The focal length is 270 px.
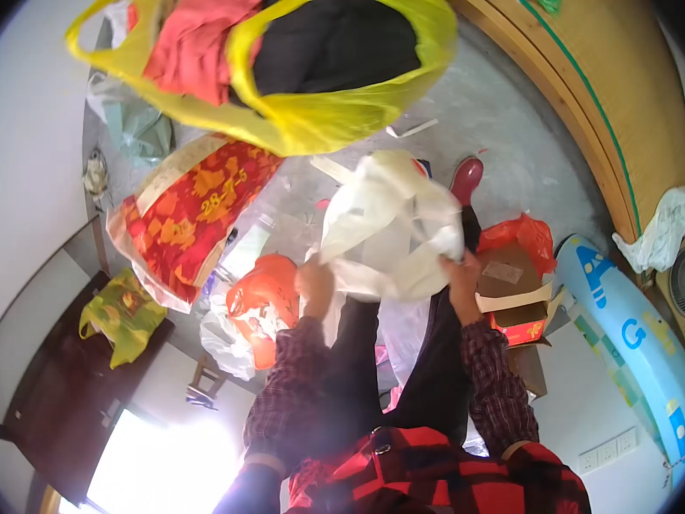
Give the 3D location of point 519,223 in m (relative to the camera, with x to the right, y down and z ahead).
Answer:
(0.602, -0.116, 0.748)

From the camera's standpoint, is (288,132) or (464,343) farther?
(464,343)

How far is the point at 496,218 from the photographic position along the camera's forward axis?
803 millimetres

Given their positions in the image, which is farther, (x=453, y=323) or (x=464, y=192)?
(x=464, y=192)

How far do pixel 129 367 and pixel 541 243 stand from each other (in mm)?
2352

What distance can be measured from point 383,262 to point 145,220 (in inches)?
20.22

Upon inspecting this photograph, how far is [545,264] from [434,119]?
60.6cm

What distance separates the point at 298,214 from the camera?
3.147 ft

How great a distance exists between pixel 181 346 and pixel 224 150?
1788 millimetres

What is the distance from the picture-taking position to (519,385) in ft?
1.02

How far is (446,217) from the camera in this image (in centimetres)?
38.6

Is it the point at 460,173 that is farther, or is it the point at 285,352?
the point at 460,173

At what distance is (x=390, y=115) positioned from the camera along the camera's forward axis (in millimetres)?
337

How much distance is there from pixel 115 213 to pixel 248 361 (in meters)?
1.12

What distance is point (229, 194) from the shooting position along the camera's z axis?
636 mm

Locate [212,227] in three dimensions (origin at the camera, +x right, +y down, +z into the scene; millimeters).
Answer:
(-341, -80, 634)

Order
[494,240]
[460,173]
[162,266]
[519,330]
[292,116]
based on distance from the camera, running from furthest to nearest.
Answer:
[494,240] → [460,173] → [519,330] → [162,266] → [292,116]

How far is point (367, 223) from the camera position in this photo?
0.52 m

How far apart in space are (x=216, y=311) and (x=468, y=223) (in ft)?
4.34

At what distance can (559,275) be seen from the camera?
31.86 inches

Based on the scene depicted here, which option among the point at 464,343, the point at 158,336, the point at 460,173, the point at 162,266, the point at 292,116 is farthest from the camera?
the point at 158,336

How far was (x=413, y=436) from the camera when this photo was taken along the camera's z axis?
0.22 metres

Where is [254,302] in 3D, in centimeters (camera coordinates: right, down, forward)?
(-31.7, 16.2, 90.6)
